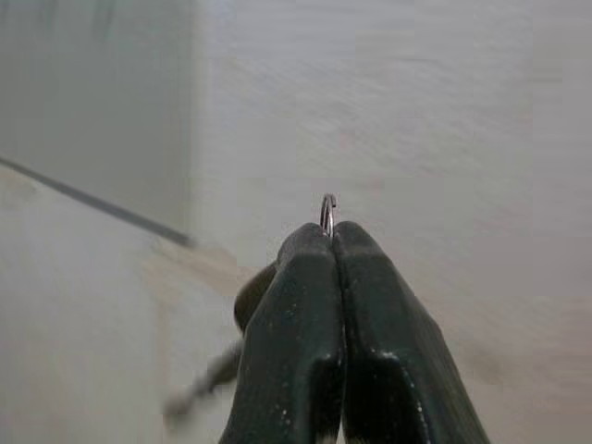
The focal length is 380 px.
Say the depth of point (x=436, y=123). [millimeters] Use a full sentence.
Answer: The range from the camera to point (x=436, y=123) is 181 mm.
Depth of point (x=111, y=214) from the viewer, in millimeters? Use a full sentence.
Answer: Seen from the camera, point (x=111, y=214) lies at a depth of 329 mm.
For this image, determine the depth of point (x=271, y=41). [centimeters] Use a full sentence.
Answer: In this image, the depth of point (x=271, y=41) is roughly 20.9 cm.
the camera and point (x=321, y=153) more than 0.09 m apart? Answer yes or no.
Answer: yes
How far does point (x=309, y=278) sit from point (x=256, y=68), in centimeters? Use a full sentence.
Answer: The distance from point (x=256, y=68) to point (x=309, y=278) is 18.2 cm.
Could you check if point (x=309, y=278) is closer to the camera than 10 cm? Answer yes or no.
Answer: yes
